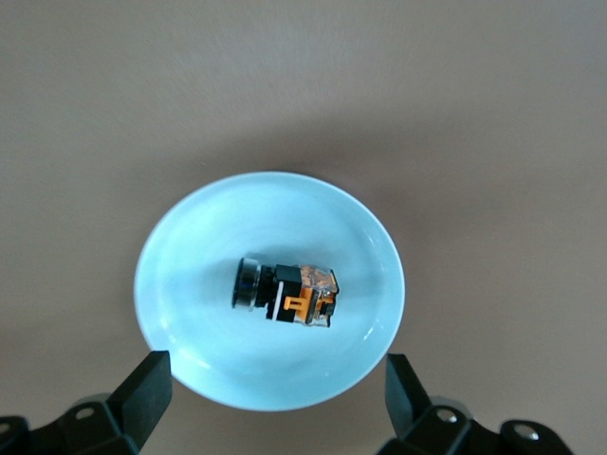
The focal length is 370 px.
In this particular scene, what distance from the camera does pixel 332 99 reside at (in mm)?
236

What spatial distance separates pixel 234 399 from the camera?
11.14 inches

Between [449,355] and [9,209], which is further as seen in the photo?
[449,355]

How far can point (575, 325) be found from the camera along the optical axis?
30.0 cm

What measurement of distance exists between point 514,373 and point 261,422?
221 mm

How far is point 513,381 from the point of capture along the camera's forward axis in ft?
1.029

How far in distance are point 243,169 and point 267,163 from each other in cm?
1.7

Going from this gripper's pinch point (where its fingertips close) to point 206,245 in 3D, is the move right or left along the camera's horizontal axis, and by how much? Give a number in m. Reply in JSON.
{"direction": "left", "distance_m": 0.059}

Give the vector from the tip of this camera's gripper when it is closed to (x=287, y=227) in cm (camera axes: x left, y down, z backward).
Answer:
(0.2, -6.1, -9.5)

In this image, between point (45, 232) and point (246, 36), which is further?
point (45, 232)

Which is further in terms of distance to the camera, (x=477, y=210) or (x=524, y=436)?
(x=477, y=210)

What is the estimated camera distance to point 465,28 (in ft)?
0.747

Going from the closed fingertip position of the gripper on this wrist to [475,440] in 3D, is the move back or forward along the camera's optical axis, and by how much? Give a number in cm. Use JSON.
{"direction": "back", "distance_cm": 6.4}

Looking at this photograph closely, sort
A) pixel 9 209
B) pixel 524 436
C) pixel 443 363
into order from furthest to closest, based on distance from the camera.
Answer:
pixel 443 363
pixel 9 209
pixel 524 436

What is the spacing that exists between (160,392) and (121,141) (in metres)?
0.166

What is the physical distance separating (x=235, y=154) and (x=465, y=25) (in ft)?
0.546

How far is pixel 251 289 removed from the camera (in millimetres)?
239

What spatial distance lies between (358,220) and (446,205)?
2.59 inches

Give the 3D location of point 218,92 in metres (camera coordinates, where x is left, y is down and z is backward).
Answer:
(0.055, -0.086, -0.231)

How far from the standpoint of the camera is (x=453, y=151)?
25.1 cm

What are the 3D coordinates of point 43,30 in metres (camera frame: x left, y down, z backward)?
(0.155, -0.117, -0.214)

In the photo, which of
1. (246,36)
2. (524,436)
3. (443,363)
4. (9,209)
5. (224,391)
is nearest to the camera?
(524,436)

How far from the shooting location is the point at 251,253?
26.4 centimetres

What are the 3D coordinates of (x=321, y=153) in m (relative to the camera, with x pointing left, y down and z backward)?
(-0.010, -0.051, -0.246)

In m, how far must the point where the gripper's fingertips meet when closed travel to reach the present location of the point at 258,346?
0.131

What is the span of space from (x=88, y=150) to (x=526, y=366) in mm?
377

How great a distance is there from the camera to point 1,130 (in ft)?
0.752
